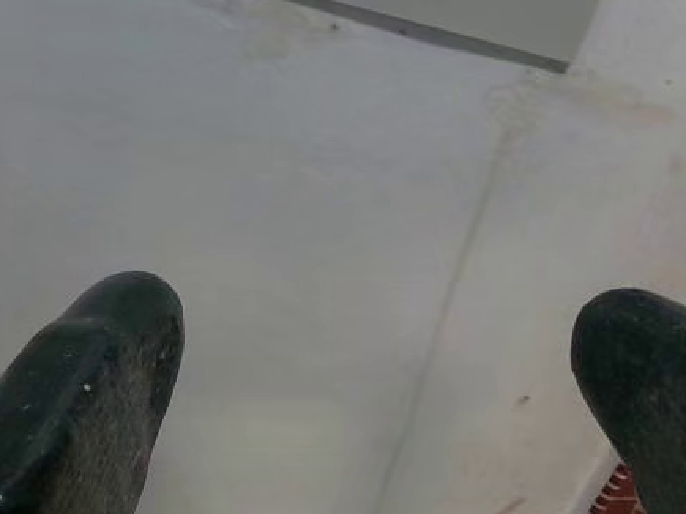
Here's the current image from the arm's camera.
The surface at (677,207) appears at a camera distance of 63.2 cm.
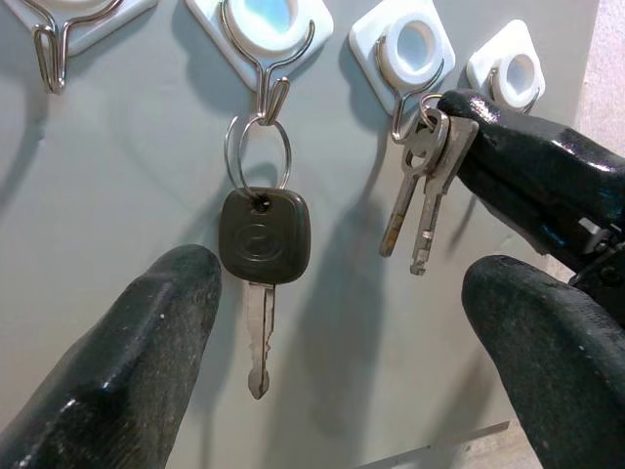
The surface at (10,67) appears at a camera distance of 10.6 cm.
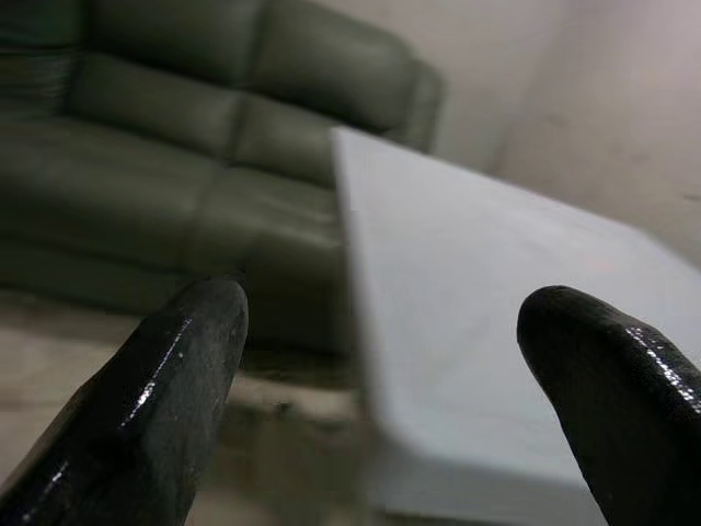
The surface at (233,362) appears at a camera distance of 9.1 cm.
